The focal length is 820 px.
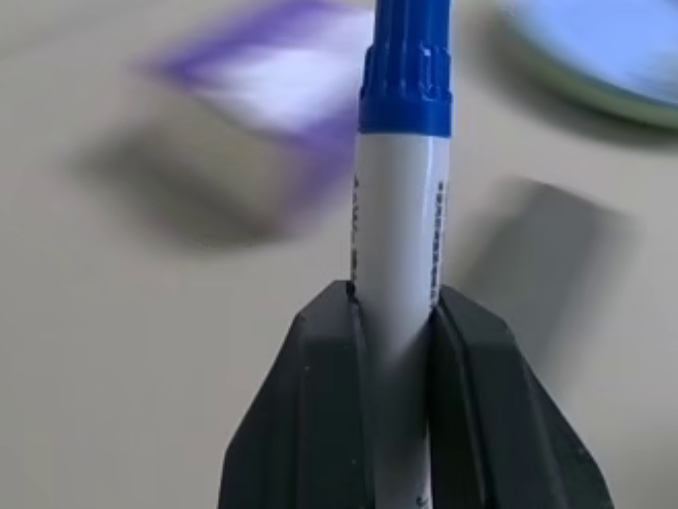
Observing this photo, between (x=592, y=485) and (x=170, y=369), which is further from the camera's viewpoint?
(x=170, y=369)

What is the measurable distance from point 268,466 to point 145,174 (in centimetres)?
37.6

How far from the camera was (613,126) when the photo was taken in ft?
1.743

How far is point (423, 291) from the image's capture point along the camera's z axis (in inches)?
4.59

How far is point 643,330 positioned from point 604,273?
39 mm

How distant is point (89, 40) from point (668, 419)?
1.327ft

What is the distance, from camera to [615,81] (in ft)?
1.769

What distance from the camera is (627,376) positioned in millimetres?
394

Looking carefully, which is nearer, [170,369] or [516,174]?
[170,369]

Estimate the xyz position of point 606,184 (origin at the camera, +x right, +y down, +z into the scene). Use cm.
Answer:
(16.0, -4.2, 49.0)

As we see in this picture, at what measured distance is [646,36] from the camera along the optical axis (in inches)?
23.39

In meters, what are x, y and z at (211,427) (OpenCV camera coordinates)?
(-0.055, 0.075, 0.346)

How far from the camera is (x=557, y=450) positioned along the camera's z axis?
0.301ft

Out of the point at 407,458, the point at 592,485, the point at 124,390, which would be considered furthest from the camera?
the point at 124,390

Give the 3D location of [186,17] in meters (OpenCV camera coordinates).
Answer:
(-0.103, -0.158, 0.542)

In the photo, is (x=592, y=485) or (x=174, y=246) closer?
(x=592, y=485)

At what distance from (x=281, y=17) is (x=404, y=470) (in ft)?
1.197

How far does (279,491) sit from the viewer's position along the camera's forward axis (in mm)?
83

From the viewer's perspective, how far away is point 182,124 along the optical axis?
393mm

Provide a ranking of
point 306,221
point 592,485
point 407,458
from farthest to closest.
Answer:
point 306,221 > point 407,458 > point 592,485

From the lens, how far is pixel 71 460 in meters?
0.326

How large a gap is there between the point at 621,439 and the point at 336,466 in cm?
32.0

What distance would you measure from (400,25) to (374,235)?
30 mm
